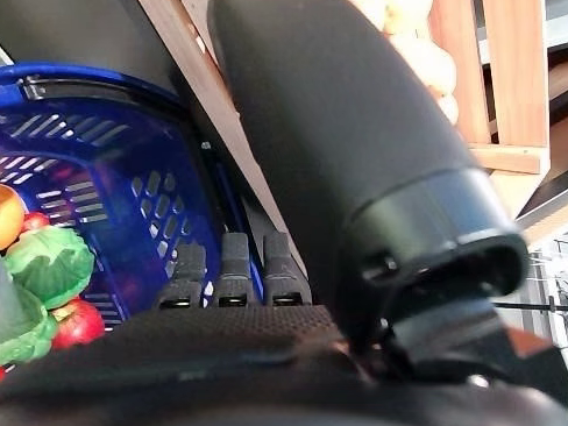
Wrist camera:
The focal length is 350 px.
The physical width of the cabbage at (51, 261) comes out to 0.093 m.
